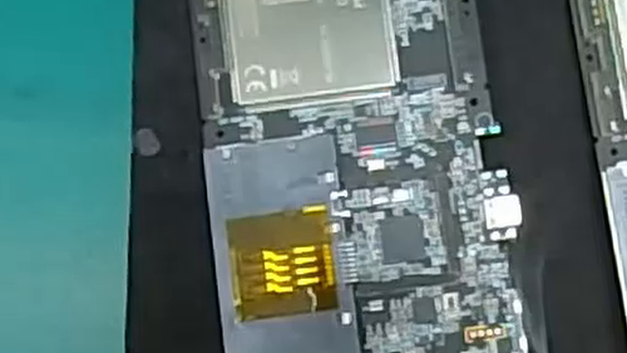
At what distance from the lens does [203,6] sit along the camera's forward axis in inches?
9.18

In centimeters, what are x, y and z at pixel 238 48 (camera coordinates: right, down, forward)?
(-1.8, -3.2, 23.0)

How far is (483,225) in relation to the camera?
0.733 feet

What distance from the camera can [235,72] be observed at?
0.229 metres

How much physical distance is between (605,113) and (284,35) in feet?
0.274

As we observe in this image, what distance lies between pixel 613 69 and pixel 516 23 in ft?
0.092

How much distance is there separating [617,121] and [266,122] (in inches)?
3.49

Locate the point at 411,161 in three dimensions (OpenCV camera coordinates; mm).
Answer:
(25, -4, 227)

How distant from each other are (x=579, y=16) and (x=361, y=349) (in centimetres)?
10.1

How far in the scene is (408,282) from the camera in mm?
222

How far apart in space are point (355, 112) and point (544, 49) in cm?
5.2

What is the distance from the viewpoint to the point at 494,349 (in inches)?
8.62

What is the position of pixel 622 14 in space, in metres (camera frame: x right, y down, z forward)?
(0.078, -0.041, 0.226)

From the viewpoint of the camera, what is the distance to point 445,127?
0.745 feet

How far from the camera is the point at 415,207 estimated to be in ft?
0.737

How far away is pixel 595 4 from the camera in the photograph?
0.229 meters

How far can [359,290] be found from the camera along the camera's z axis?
0.221 m

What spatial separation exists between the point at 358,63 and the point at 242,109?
0.031 metres
